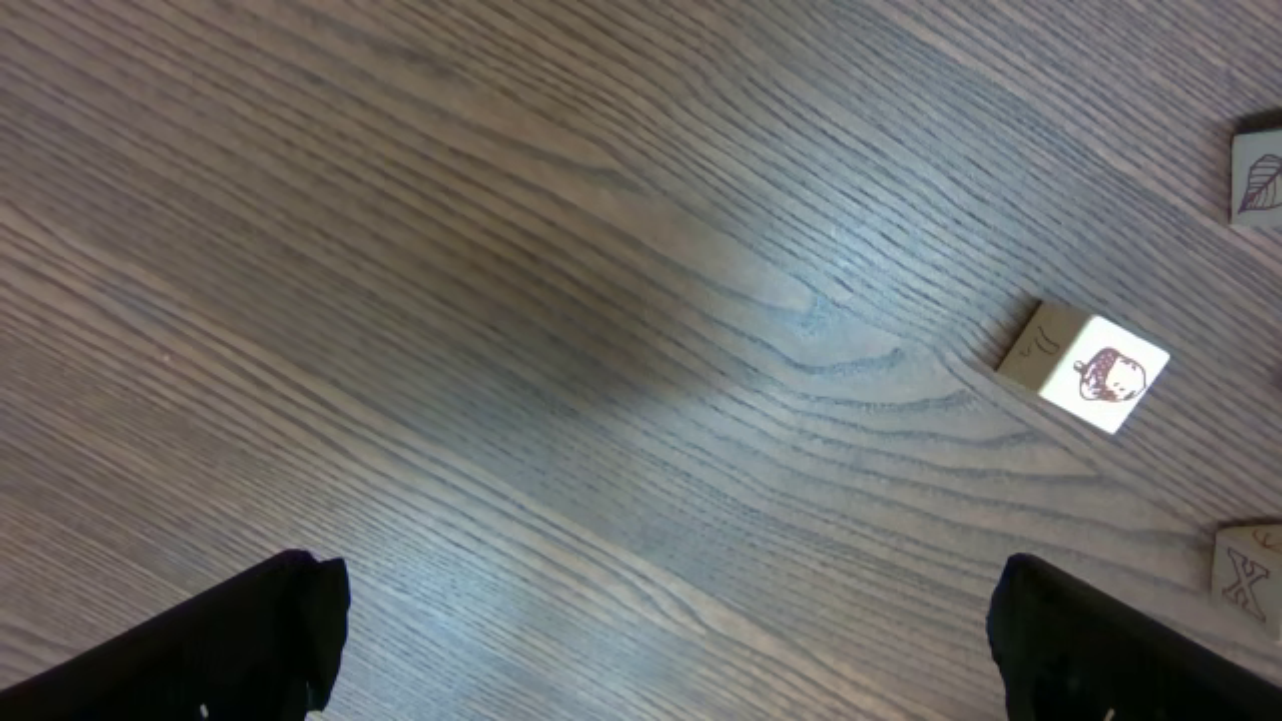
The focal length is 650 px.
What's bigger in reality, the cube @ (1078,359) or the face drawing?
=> the cube
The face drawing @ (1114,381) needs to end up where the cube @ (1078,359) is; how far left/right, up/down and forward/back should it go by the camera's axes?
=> 1.2 cm left, 0.7 cm up, 0.1 cm back
